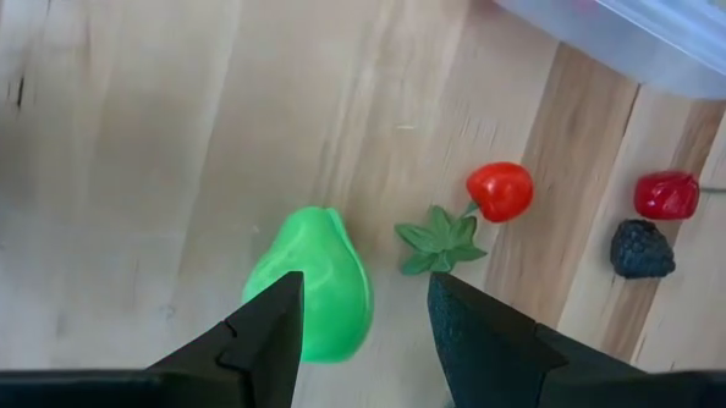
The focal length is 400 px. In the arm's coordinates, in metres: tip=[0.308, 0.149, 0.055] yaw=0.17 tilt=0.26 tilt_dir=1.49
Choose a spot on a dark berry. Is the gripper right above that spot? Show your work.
Dark berry: pixel (641, 248)
Spot straight below the gripper: (360, 266)
Offset right in the picture ≈ 0.128 m
Offset up in the picture ≈ 0.002 m
Picture right, in the arm's axes = (cos(yaw), sin(yaw)) = (cos(0.17), sin(0.17)) = (0.986, 0.169)
Picture up, in the arm's axes = (-sin(yaw), cos(yaw)) = (-0.169, 0.986)
Move = offset right × picture right + offset up × picture up = 0.128 × (0.986, 0.169) + 0.002 × (-0.169, 0.986) = (0.126, 0.024) m
Goal = tip + move = (0.308, 0.149) + (0.126, 0.024) = (0.434, 0.173) m
Distance to move = √(0.126² + 0.024²) = 0.128 m
Lined up (within 0.02 m)? 0.128 ≥ 0.02, so no
